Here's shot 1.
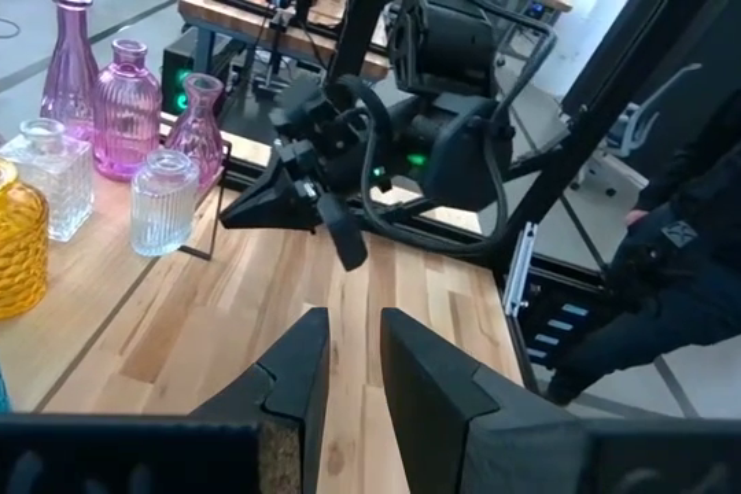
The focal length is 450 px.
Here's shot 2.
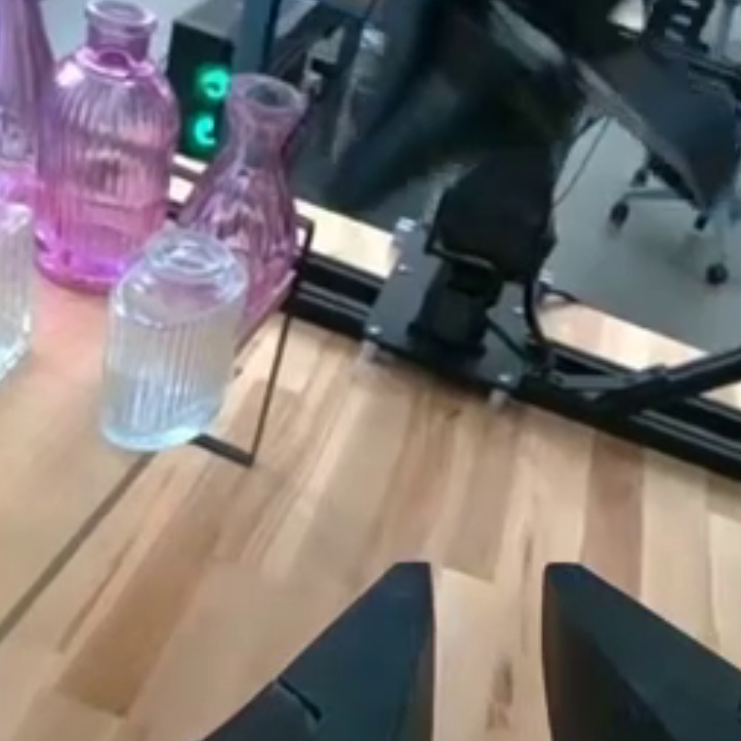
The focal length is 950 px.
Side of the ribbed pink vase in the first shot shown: left.
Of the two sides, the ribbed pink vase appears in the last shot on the left.
